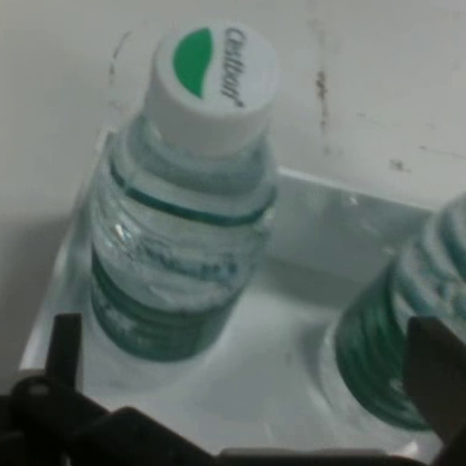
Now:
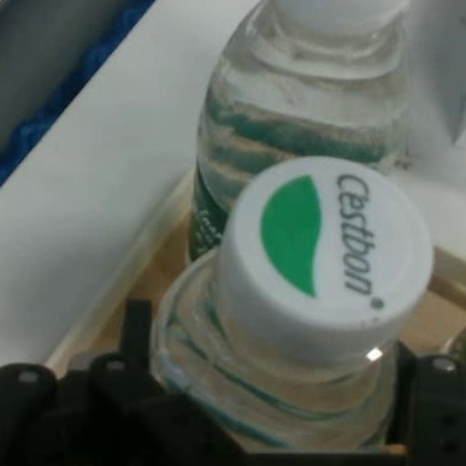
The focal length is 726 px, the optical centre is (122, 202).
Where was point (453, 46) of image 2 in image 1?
out of view
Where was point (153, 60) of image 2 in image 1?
out of view
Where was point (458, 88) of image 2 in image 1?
out of view
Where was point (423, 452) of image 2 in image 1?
on the gripper
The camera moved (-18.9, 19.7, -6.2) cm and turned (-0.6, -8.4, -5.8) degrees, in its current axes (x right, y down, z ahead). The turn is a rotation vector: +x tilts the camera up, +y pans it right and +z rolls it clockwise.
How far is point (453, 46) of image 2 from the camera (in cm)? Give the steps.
Same point in image 1: out of view, so can't triangulate
Estimated depth ≈ 36.3 cm
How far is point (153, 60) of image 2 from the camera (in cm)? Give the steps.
Same point in image 1: out of view, so can't triangulate
Estimated depth ≈ 35.9 cm
